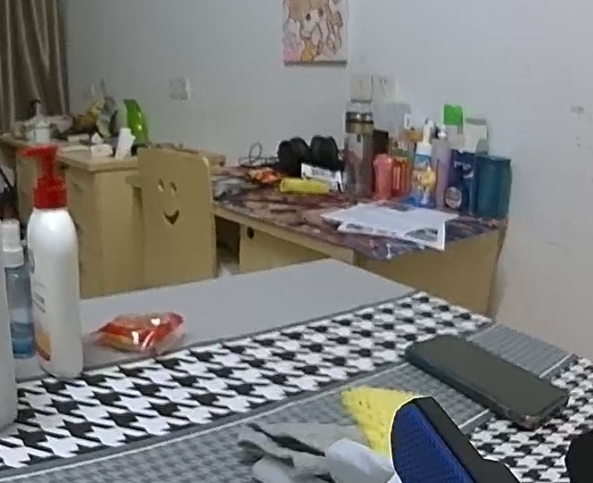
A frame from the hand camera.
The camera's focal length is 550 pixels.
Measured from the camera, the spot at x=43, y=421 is 0.37m away.
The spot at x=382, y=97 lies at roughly 1.57m from the camera.
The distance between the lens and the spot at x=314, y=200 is 1.30m.
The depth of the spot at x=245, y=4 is 1.97m.
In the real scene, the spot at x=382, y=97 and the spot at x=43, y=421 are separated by 1.39m, point to point.
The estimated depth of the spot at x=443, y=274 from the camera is 1.14m.
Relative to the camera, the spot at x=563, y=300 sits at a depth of 1.21m.
